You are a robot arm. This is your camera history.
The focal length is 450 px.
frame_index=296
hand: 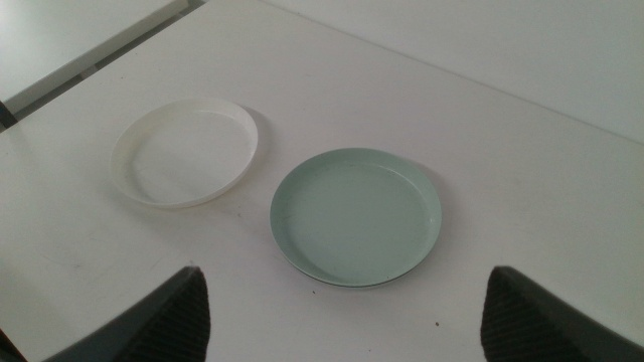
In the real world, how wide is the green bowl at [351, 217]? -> 18.8 centimeters.
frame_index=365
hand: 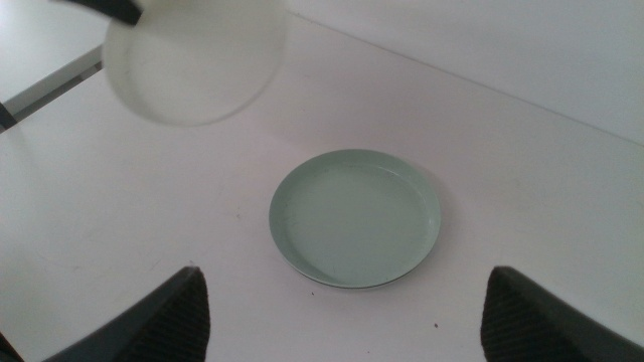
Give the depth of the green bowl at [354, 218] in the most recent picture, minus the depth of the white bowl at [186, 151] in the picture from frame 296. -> -8.2 centimeters.
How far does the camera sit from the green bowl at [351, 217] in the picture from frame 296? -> 51.5 centimeters.
